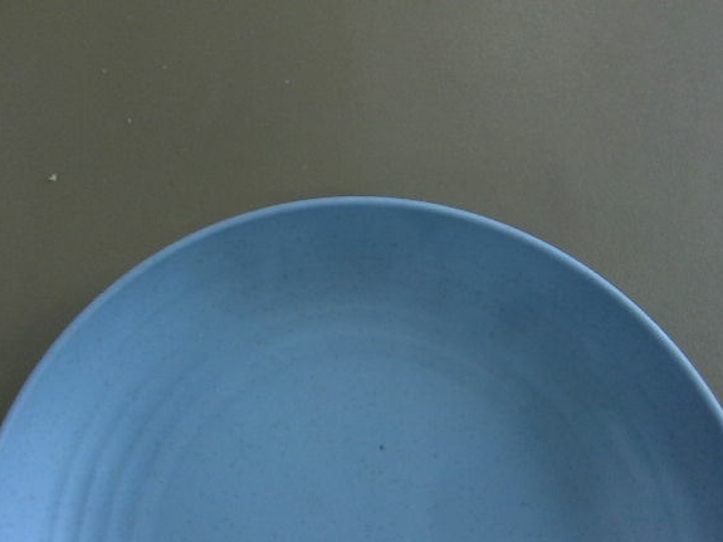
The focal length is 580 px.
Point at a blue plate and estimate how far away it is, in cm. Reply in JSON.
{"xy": [327, 380], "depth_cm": 19.0}
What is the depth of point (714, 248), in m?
0.188
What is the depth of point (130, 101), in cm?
21.7
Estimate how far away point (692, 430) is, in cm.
16.1
